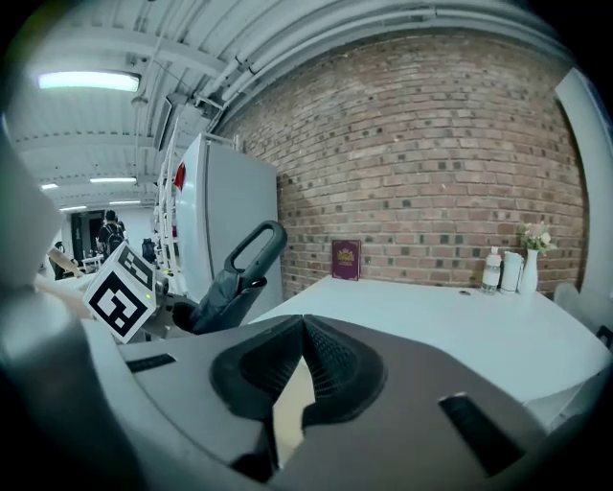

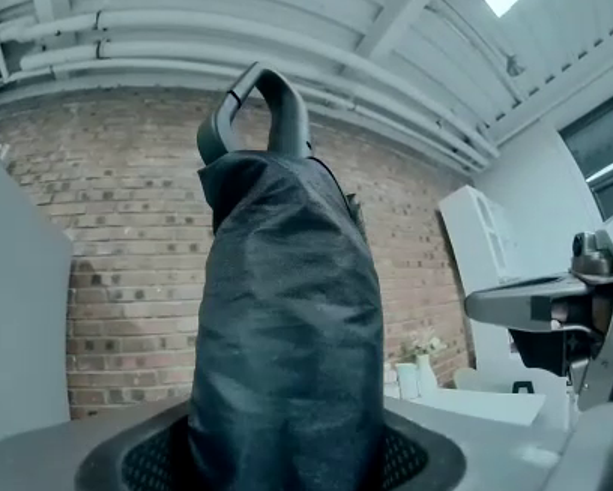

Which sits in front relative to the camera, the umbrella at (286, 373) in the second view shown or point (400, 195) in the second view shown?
umbrella at (286, 373) in the second view shown

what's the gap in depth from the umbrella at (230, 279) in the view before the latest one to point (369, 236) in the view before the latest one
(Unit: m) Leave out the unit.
0.577

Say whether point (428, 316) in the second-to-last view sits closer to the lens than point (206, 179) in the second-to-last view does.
yes

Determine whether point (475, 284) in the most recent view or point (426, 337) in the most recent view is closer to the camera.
point (426, 337) in the most recent view

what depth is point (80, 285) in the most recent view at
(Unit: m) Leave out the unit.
0.575

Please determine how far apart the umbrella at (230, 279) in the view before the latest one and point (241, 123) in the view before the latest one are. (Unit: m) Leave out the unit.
1.930

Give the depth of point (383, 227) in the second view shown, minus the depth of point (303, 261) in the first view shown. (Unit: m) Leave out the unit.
0.342

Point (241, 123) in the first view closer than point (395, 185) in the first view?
no

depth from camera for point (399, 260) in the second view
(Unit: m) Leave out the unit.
1.306

